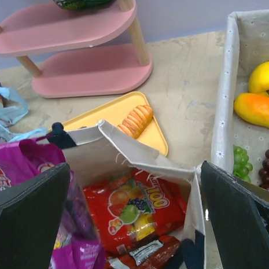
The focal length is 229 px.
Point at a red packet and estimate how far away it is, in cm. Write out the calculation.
Location: (132, 209)
Edge pixels: (125, 175), (150, 239)
Span in pixels = √((150 - 125)² + (239 - 175)²) = 69 px
Actual span ≈ 12.7 cm
Distance from the camera = focal length · actual span / span in pixels = 229 · 12.7 / 69 = 42.1 cm
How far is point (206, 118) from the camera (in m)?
0.533
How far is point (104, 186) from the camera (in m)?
0.436
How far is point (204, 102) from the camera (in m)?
0.553
